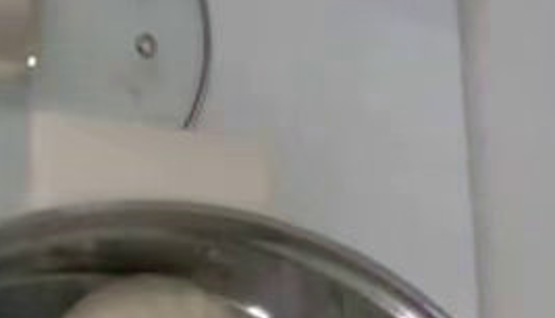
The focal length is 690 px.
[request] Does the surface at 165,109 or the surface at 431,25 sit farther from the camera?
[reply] surface at 431,25
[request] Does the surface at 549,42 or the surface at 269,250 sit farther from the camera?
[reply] surface at 549,42
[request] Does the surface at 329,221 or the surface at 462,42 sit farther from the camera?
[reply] surface at 462,42
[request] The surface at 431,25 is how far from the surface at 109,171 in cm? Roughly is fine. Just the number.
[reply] 42
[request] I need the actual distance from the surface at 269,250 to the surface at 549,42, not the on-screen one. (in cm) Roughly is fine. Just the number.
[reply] 39
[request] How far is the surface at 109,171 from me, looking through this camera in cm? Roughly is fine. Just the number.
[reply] 21
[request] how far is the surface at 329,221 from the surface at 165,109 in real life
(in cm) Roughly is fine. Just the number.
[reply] 13
